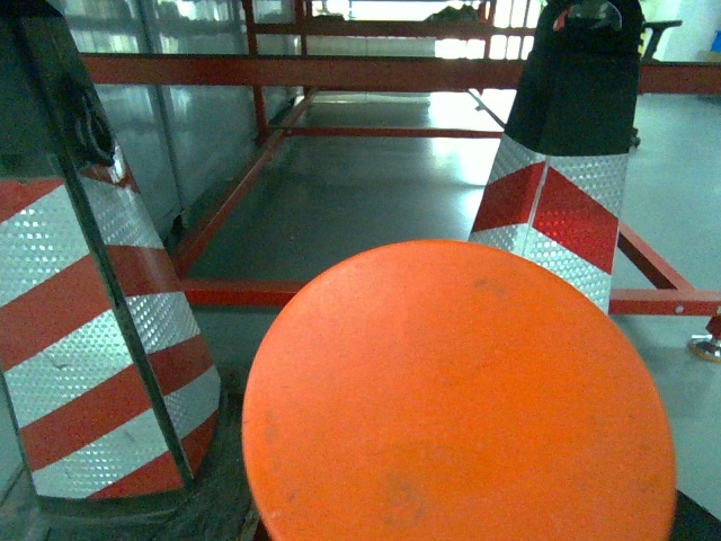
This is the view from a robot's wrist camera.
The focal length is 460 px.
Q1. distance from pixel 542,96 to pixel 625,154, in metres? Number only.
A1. 0.108

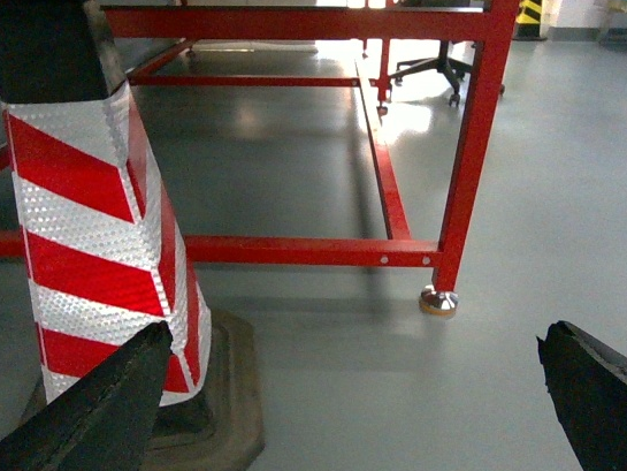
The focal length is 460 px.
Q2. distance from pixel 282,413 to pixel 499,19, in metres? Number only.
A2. 0.687

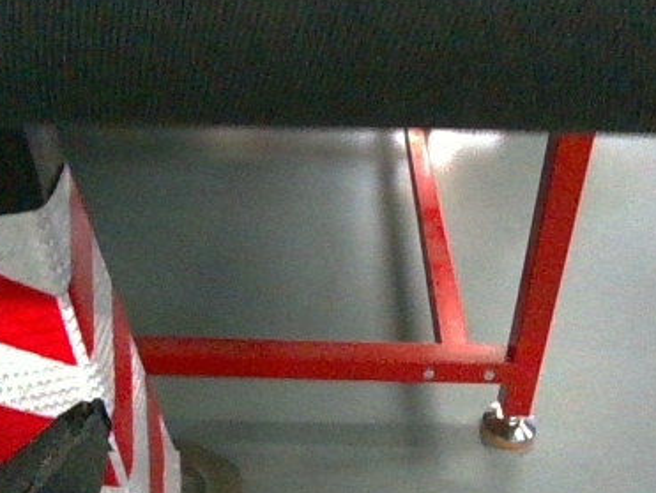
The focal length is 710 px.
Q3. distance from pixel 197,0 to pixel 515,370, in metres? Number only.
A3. 0.904

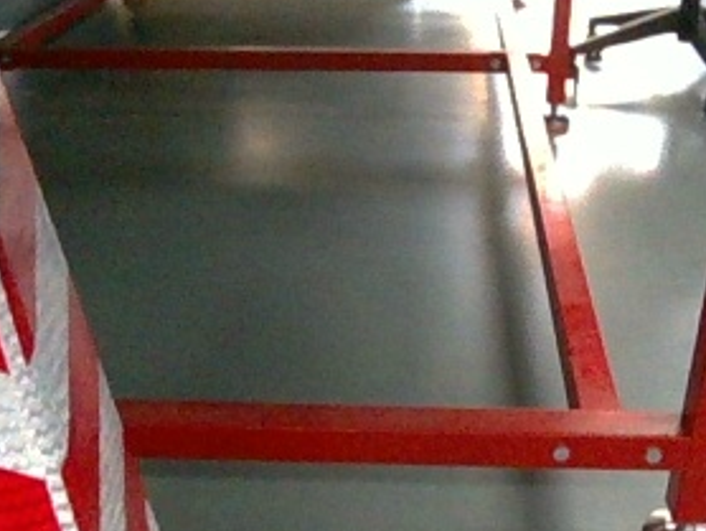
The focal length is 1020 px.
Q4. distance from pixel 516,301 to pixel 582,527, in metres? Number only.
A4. 0.502

